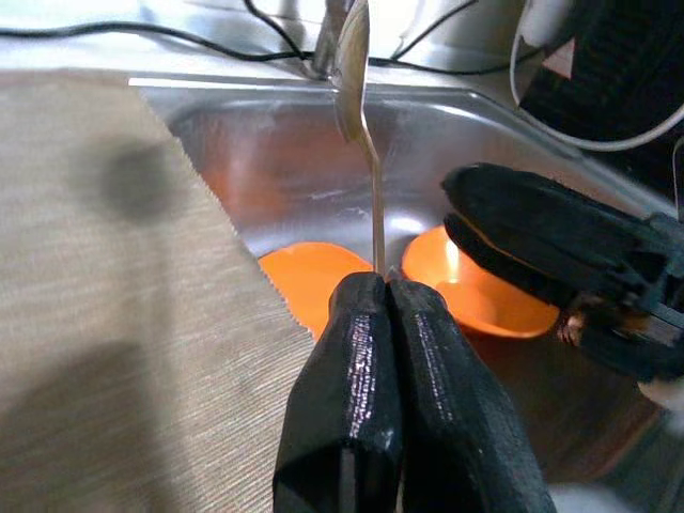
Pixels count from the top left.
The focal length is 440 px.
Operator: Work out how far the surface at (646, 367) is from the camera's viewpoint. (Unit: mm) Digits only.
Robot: 156
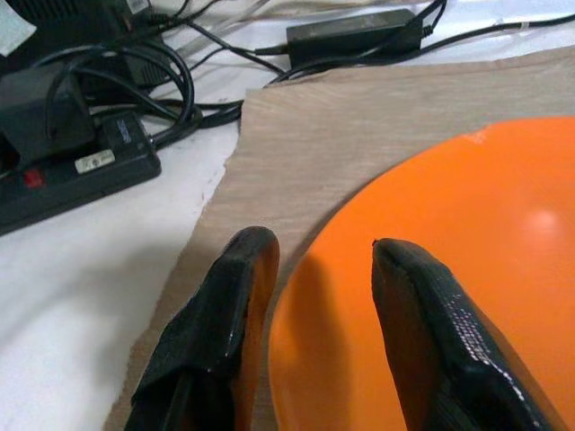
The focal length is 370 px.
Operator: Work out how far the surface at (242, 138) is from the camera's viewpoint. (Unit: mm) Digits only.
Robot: 286
